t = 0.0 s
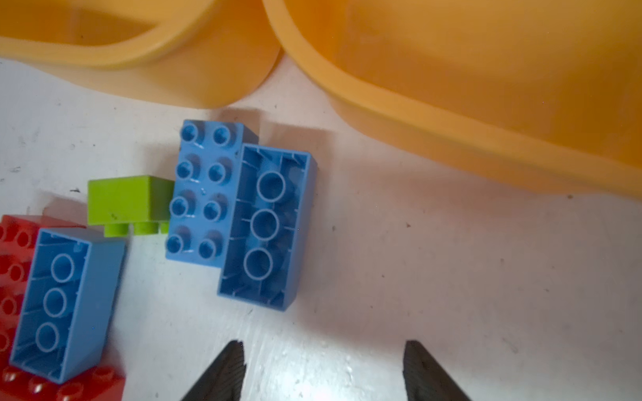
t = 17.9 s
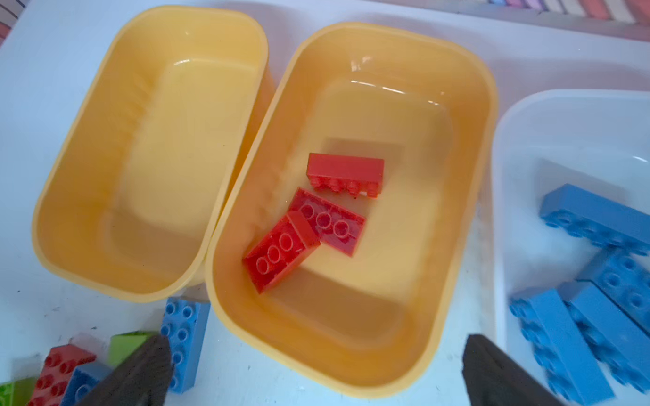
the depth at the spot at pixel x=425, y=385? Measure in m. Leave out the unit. 0.26
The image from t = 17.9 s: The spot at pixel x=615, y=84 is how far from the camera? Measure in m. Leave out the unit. 0.29
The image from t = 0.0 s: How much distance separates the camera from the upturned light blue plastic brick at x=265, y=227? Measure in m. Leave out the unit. 0.12
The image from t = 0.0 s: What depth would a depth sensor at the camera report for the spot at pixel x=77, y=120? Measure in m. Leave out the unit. 0.16
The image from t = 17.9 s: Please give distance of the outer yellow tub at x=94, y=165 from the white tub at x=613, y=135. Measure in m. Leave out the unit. 0.45
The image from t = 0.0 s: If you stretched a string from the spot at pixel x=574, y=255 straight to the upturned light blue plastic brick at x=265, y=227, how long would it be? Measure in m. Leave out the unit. 0.14
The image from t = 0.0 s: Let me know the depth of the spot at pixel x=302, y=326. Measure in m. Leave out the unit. 0.13
